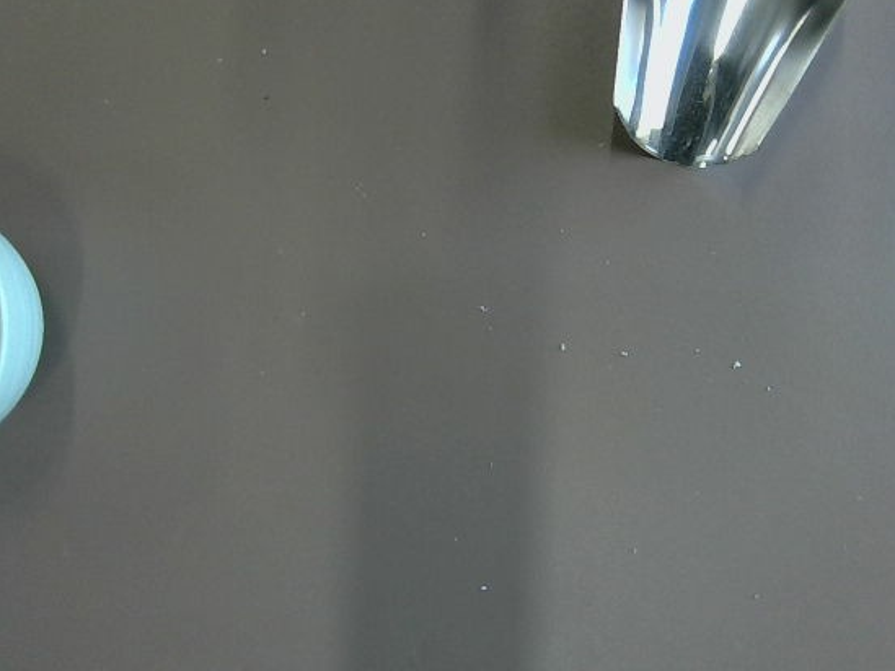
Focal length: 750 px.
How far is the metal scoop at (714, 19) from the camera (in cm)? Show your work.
Physical size ≈ 8.8 cm
Edge pixels: (622, 8), (828, 33)
Apparent size = sqrt((828 - 622)^2 + (33 - 8)^2) = 208 px
Depth = focal length * physical size / apparent size = 750 * 8.8 / 208 = 31.7 cm
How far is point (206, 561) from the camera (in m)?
0.38
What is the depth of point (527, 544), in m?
0.36
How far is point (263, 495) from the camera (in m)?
0.37
